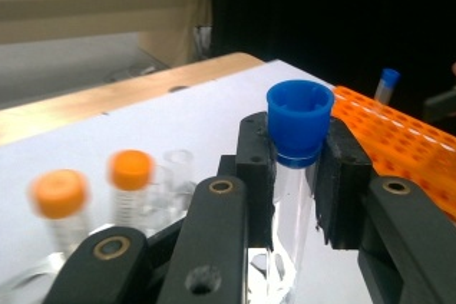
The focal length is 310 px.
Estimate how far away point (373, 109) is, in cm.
42.3
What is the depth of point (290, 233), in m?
0.101
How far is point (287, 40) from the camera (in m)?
1.402
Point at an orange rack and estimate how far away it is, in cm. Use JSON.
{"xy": [415, 152], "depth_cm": 37.3}
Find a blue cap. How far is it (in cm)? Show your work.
Position in the image: (298, 98)
Edge pixels: (300, 81), (300, 167)
Size in pixels = 167 − 81 = 86 px
Actual size ≈ 2.6 cm
Depth = focal length × actual size / size in pixels = 310 × 2.6 / 86 = 9.4 cm
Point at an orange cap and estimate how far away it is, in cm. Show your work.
Position in the image: (129, 161)
Edge pixels: (131, 149), (131, 190)
Size in pixels = 190 − 149 = 41 px
Actual size ≈ 2.1 cm
Depth = focal length × actual size / size in pixels = 310 × 2.1 / 41 = 15.9 cm
